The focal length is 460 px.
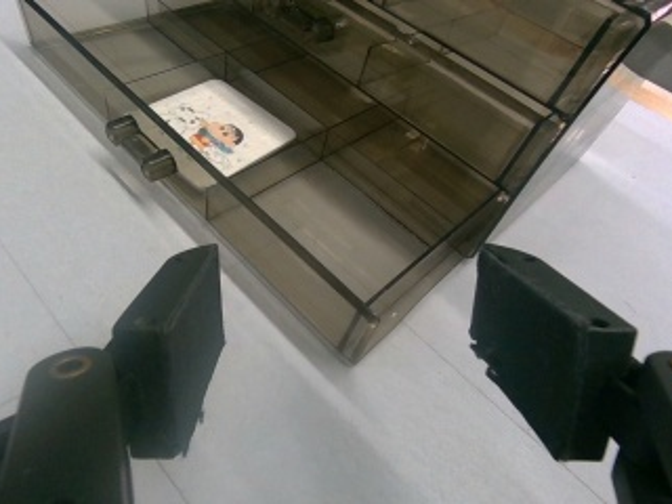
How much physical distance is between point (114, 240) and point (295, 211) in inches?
2.84

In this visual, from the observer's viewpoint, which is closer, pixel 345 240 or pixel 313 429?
pixel 313 429

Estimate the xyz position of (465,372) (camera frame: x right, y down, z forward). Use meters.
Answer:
(0.046, 0.043, 0.165)

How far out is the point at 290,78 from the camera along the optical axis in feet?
0.826

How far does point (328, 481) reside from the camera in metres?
0.131

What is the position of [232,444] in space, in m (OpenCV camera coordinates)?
(-0.030, 0.056, 0.131)

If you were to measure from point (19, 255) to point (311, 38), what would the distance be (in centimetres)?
14.2

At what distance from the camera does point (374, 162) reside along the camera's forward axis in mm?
226

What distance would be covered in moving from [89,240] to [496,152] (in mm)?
152

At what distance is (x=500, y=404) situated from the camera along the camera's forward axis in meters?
0.161

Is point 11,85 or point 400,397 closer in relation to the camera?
point 400,397

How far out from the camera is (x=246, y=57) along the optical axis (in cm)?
25.7

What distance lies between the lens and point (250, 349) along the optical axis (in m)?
0.151

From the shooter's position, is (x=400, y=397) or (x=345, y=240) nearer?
(x=400, y=397)

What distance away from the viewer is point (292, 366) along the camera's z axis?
151 mm

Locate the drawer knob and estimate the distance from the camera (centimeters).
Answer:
[143,148], 17.2 centimeters

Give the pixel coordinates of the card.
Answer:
(223,127)

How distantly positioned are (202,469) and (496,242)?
0.155m

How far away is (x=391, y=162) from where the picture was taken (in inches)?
9.03
